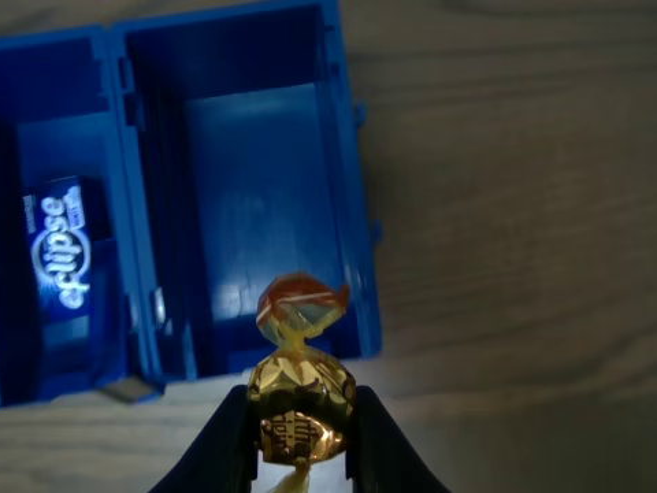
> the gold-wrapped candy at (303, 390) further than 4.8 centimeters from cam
yes
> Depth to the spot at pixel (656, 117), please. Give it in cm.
~28.7 centimeters
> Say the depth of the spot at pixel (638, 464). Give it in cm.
~27.9 centimeters
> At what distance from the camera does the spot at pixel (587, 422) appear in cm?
~27.8 centimeters
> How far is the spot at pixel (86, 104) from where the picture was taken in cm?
~24.5 centimeters
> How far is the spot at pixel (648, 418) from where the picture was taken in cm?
~28.1 centimeters
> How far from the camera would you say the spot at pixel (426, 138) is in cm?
~27.7 centimeters
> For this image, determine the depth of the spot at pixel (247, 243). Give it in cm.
~26.3 centimeters
